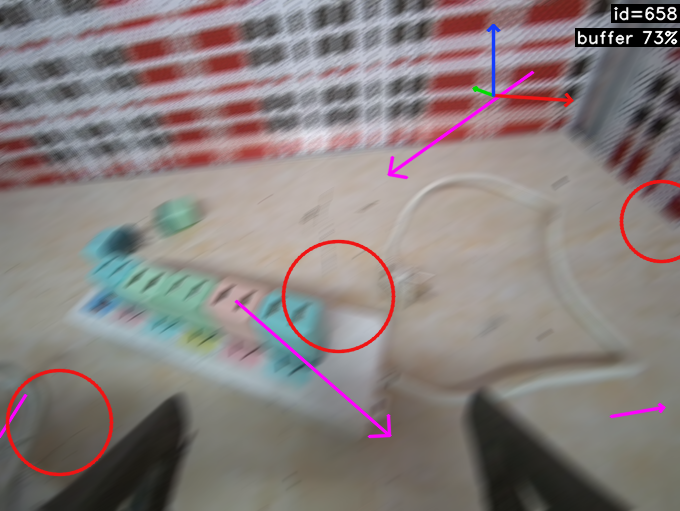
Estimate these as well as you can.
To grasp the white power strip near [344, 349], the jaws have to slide right.
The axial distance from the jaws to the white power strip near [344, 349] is 95 mm.
